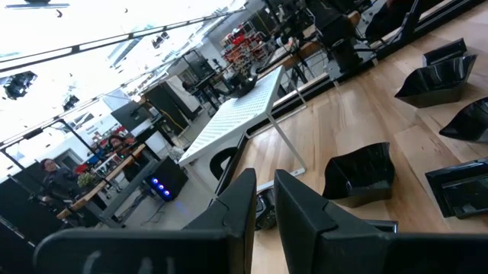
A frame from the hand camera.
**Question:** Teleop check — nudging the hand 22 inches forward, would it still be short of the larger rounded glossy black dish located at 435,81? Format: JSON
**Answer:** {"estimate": false}

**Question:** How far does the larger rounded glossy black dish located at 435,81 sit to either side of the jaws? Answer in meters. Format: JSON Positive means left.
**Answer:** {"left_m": -0.290}

